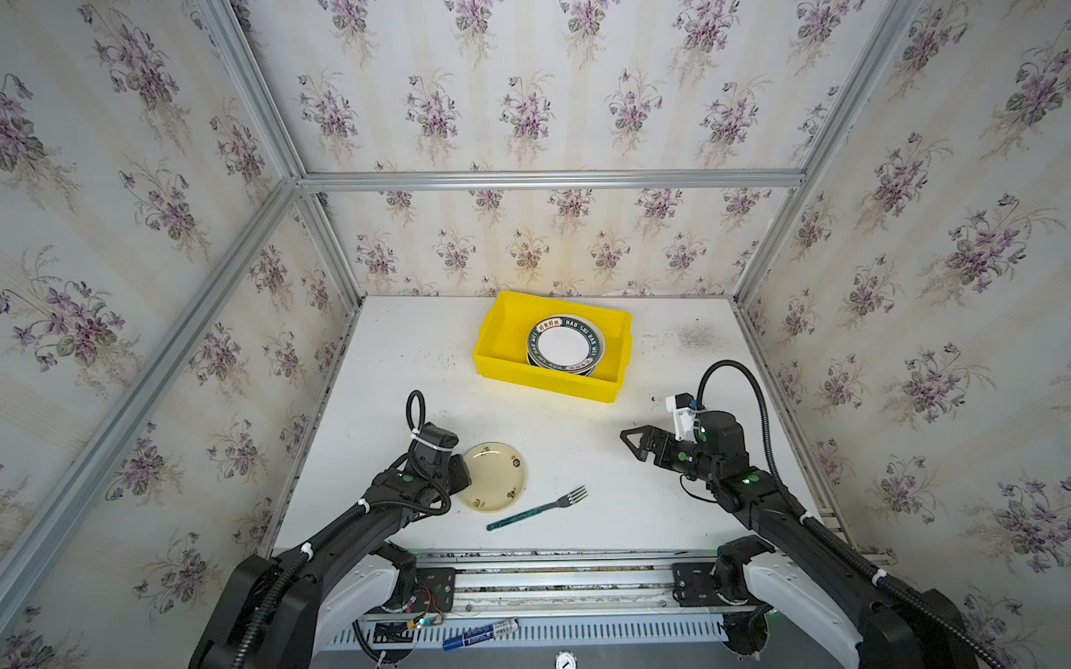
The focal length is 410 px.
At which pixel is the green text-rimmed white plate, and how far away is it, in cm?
(575, 344), 105.1 cm
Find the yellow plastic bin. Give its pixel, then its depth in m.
(500, 352), 1.119 m
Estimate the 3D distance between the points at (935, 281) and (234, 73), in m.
1.33
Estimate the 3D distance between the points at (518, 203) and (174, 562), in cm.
98.3
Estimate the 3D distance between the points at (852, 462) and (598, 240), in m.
0.80
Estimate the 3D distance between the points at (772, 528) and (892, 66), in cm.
88.6
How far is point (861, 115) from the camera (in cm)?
85.6
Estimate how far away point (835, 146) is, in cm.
91.2
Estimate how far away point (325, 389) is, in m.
1.07
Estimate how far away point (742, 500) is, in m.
0.60
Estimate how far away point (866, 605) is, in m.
0.43
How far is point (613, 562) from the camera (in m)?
0.78
